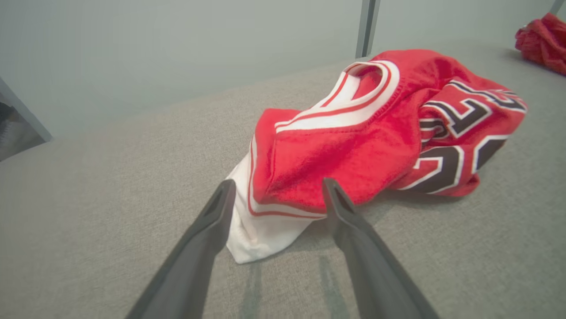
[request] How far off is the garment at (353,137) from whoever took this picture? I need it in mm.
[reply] 146
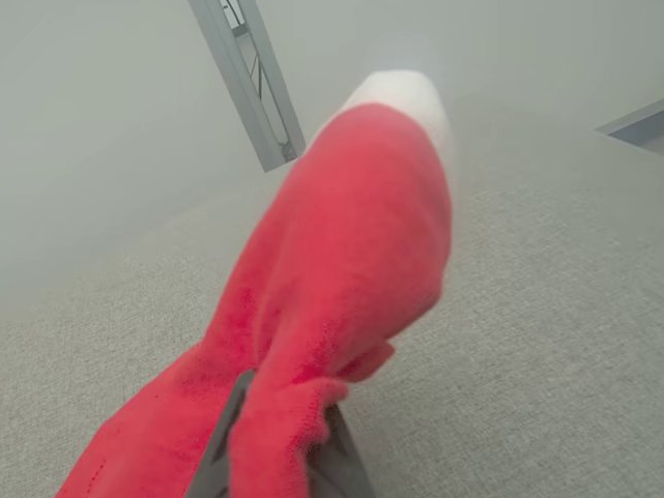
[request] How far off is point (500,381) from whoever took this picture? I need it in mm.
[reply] 197
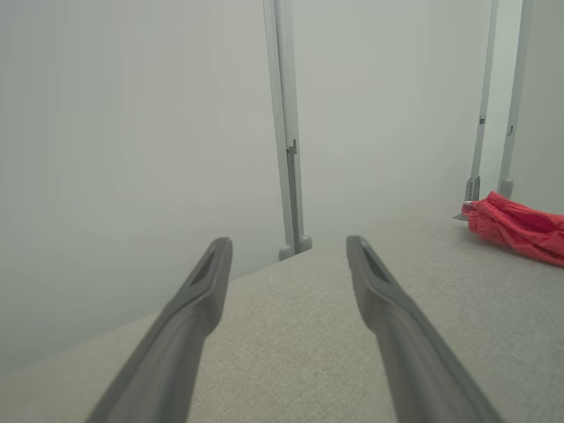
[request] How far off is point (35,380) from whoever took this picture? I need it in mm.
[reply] 239
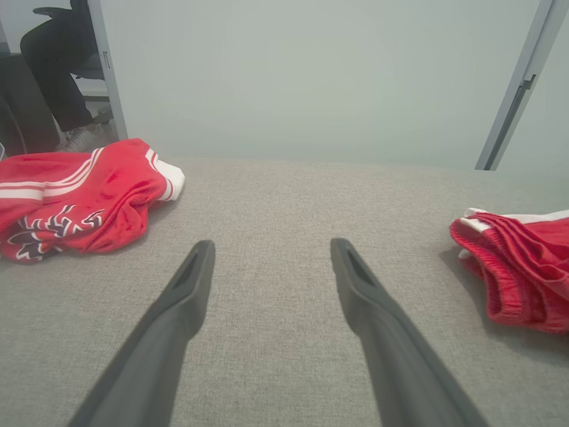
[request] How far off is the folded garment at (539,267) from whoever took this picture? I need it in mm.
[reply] 186
